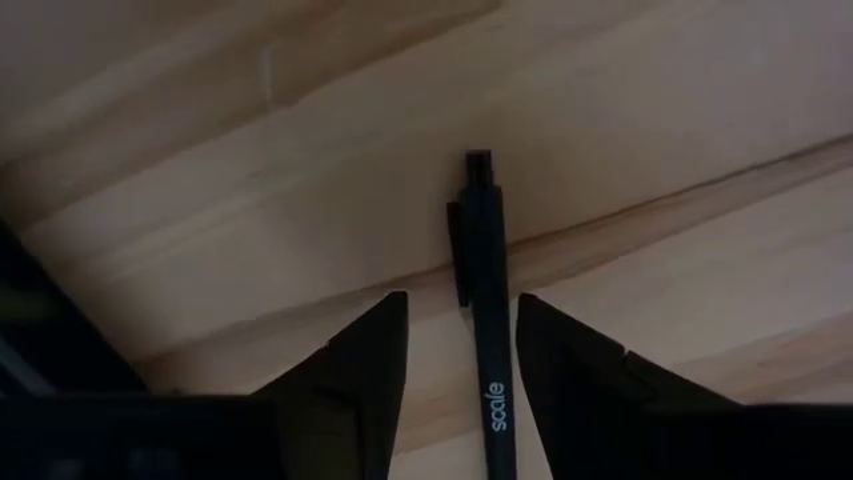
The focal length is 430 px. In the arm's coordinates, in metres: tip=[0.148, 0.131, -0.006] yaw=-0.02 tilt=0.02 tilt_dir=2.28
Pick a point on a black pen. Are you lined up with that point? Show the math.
Black pen: pixel (485, 307)
Going straight down, the gripper lands at: (467, 306)
Error right in the picture ≈ 0.005 m
Error up in the picture ≈ 0.000 m
Picture right, in the arm's axes = (cos(yaw), sin(yaw)) = (cos(-0.02), sin(-0.02)) = (1.000, -0.020)
Picture up, in the arm's axes = (-sin(yaw), cos(yaw)) = (0.020, 1.000)
Move = error right × picture right + error up × picture up = 0.005 × (1.000, -0.020) + 0.000 × (0.020, 1.000) = (0.005, 0.000) m
New position = tip + move = (0.148, 0.131) + (0.005, 0.000) = (0.153, 0.131) m
Length of the move = √(0.005² + 0.000²) = 0.005 m
Lined up (within 0.02 m)? 0.005 < 0.02, so yes
